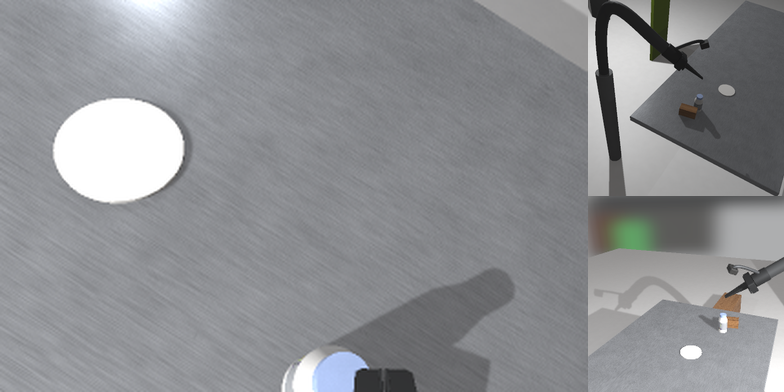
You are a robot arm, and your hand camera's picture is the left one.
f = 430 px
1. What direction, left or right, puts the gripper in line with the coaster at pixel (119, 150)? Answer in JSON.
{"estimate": "left"}
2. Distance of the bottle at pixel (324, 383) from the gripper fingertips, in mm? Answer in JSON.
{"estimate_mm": 97}
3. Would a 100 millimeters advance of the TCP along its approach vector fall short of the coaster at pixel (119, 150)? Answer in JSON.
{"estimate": true}
